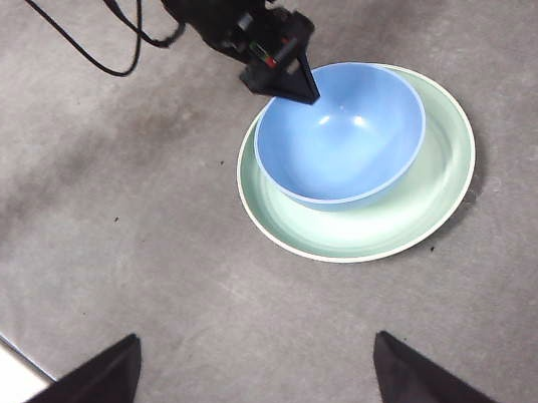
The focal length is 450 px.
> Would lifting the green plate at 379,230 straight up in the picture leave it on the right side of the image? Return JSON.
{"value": "yes"}
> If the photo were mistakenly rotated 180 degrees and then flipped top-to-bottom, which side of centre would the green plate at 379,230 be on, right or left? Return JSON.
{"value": "left"}
